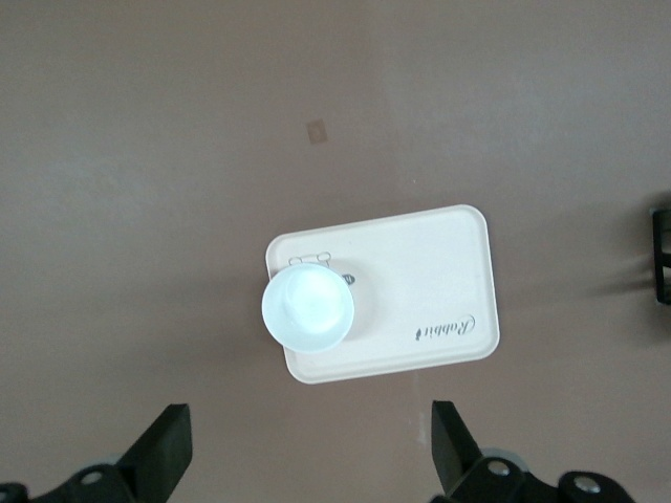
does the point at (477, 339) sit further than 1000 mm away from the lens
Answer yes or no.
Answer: no
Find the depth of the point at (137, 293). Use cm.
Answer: 59.1 cm
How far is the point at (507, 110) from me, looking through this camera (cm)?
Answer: 53.3 cm
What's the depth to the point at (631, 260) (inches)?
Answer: 21.9 in
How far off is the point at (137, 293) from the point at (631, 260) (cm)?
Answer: 70.1 cm
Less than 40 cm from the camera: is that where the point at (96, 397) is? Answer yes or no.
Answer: no
